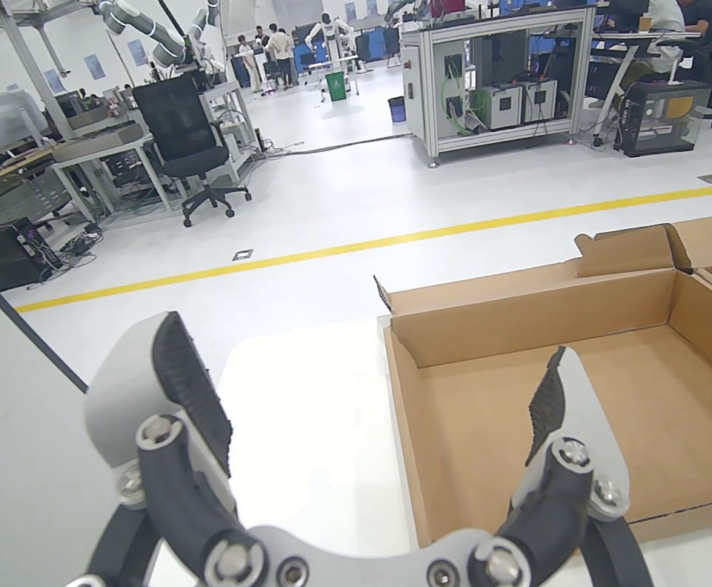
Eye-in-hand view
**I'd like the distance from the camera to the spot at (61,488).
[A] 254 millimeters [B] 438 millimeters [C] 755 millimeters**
[B] 438 millimeters

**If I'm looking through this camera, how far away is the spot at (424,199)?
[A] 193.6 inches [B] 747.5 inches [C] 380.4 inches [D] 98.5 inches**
[D] 98.5 inches

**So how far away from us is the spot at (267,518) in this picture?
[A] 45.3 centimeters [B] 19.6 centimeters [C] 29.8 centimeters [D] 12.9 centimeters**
[C] 29.8 centimeters

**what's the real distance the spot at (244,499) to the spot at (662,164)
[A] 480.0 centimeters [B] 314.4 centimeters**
[B] 314.4 centimeters

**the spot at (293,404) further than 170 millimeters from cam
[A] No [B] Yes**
[B] Yes

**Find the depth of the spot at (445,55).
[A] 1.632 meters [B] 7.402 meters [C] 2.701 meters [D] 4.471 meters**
[C] 2.701 meters

